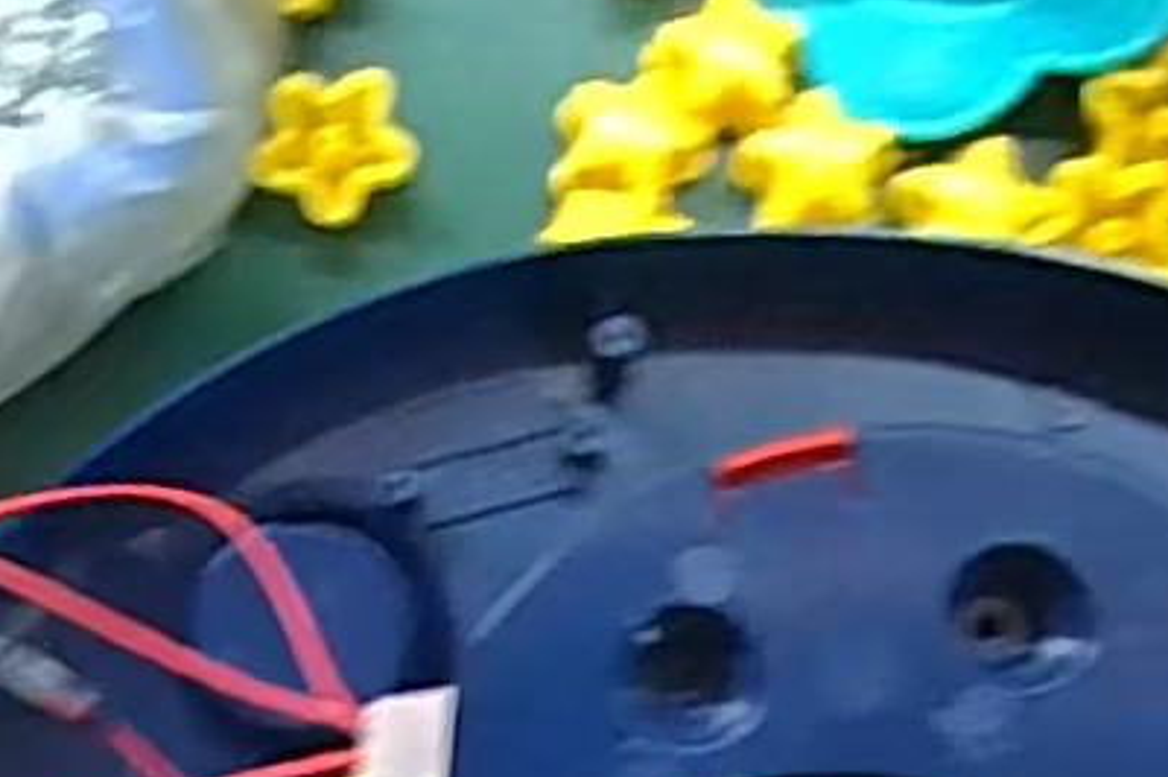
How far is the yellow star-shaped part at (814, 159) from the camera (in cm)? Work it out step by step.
Edge pixels: (728, 159), (901, 159)
Actual size ~ 3.0 cm
Size in the image = 901 - 728 = 173 px
Focal length ~ 1750 px
Distance from the camera = focal length * actual size / size in the image = 1750 * 3.0 / 173 = 30.3 cm
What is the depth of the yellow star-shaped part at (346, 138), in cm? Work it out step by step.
Edge pixels: (255, 152), (420, 152)
Actual size ~ 2.9 cm
Size in the image = 420 - 255 = 165 px
Distance from the camera = focal length * actual size / size in the image = 1750 * 2.9 / 165 = 30.8 cm
